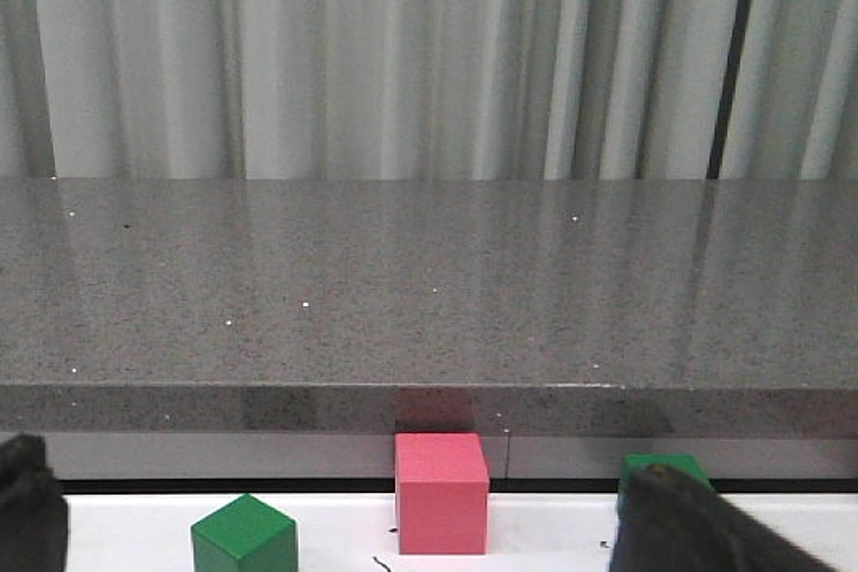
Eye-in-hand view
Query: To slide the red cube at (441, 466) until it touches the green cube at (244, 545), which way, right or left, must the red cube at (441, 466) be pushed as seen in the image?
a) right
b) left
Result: b)
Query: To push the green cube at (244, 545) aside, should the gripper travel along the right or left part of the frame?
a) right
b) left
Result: b)
